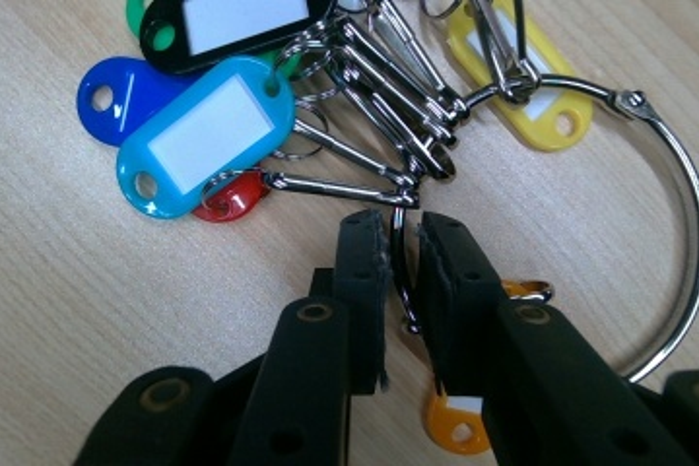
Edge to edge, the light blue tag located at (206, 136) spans 0.8 inches.
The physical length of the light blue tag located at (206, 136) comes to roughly 1.9 inches.
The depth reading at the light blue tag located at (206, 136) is 3.8 inches.
